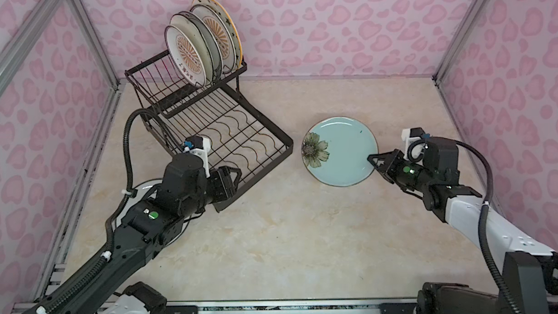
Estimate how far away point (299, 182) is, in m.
0.975
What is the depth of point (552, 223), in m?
0.812
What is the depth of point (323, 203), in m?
0.931
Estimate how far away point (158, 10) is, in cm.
105.4
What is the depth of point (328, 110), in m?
1.145
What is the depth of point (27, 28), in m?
0.795
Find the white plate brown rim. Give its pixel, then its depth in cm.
(189, 32), 86.8 cm
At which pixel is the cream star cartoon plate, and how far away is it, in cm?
(197, 1), 90.2 cm
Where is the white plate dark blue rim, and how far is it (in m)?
(209, 36), 0.828 m
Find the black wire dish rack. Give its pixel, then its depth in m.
(236, 133), 1.053 m
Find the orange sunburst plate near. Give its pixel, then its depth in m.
(180, 53), 0.949 m
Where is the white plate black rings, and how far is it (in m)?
(115, 218), 0.603 m
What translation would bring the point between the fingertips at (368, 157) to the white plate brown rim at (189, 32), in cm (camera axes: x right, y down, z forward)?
-46.0, -32.1, -1.6
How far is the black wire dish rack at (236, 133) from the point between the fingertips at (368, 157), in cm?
39.4
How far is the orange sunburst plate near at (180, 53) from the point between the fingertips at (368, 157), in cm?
57.7
